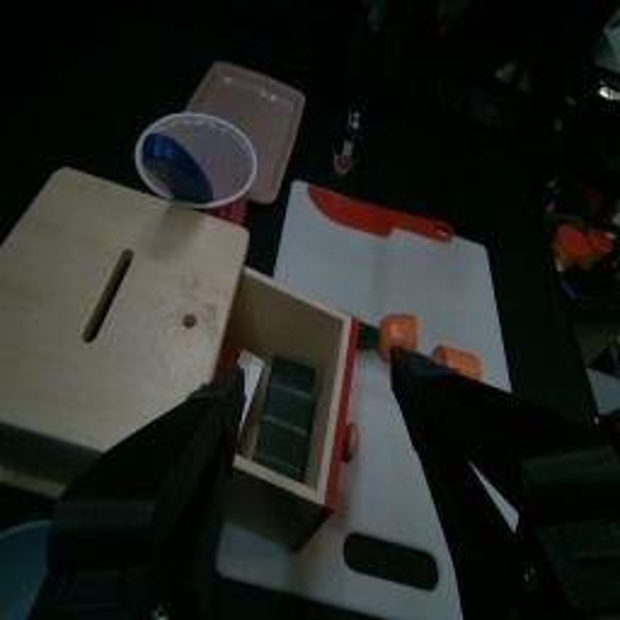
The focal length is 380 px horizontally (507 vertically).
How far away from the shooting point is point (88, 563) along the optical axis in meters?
0.069

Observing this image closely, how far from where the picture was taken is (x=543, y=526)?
7.1 cm

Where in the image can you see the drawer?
(296, 417)

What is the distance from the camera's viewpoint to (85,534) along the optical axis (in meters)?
0.069

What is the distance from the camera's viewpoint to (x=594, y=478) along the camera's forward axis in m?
0.072

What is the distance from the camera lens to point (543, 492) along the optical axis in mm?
71

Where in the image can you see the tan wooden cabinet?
[117, 316]

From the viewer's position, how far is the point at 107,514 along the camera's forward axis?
0.070 metres

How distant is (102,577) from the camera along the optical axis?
6.9 centimetres
